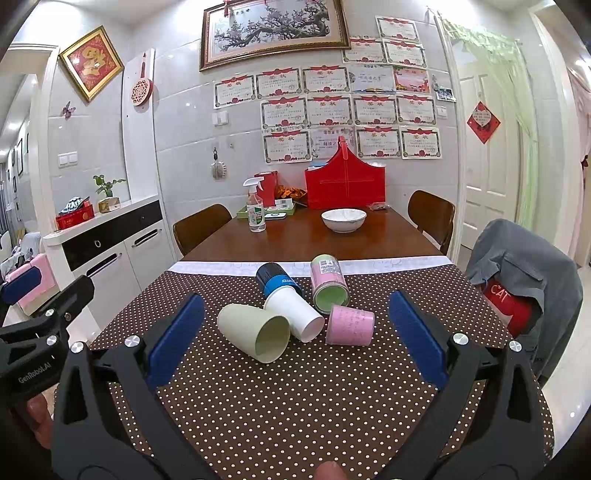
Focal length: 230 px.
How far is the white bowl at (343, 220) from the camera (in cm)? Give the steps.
Actual span ≈ 14.9 cm
Edges: (324, 222), (365, 219)
Span in the image = sqrt((365 - 324)^2 + (222 - 219)^2) = 41 px
Depth = focal length * actual span / span in the image = 230 * 14.9 / 41 = 83.6 cm
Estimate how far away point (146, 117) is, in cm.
128.6
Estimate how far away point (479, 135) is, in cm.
157.2
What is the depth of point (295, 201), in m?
1.262
